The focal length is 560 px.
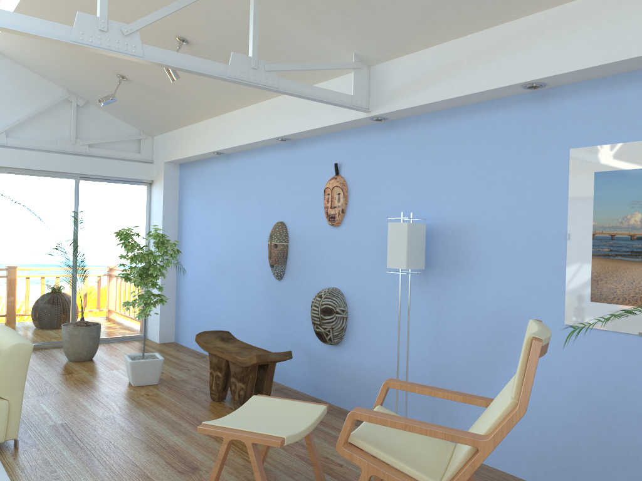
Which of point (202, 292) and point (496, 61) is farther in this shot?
point (202, 292)

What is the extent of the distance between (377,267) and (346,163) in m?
0.88

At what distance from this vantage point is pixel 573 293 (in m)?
2.93

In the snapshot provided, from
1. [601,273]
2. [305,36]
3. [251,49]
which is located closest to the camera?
[601,273]

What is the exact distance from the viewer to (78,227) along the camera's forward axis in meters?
6.47

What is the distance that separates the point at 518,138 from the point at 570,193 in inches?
18.2

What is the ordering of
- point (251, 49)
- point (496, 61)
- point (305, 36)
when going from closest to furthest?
point (496, 61) → point (251, 49) → point (305, 36)

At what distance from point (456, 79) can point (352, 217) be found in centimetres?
139

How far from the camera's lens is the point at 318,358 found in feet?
15.2

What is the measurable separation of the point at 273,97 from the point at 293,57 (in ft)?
2.51

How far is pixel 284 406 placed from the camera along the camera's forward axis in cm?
302

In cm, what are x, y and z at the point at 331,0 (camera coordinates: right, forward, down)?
(6, 336, -145)

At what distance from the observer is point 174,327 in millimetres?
6862

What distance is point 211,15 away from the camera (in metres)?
3.93

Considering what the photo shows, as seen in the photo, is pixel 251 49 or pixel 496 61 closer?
pixel 496 61

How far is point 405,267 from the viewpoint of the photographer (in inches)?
140

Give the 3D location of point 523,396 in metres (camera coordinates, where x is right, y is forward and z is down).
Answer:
(0.76, 2.10, 0.59)

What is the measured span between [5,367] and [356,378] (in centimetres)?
237

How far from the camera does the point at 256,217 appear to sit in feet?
17.8

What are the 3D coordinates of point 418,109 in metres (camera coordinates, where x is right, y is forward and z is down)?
(0.64, 3.66, -0.86)

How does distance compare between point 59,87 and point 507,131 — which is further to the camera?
point 59,87

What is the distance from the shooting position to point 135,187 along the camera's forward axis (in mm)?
6949

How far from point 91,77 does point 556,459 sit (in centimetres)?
541
